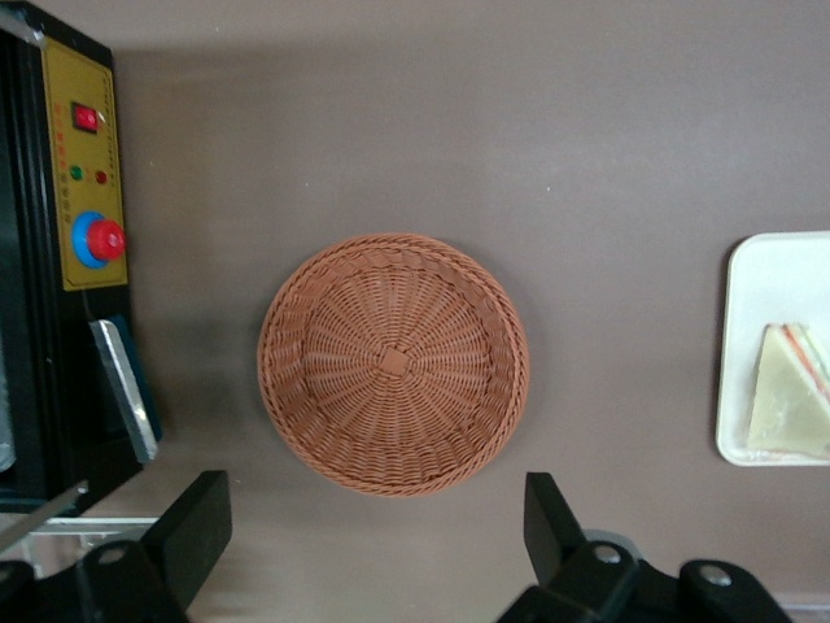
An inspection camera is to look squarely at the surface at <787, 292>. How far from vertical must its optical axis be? 1 deg.
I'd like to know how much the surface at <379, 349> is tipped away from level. 3 deg.
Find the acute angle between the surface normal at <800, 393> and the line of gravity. 1 deg.
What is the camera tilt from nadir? 10 deg.
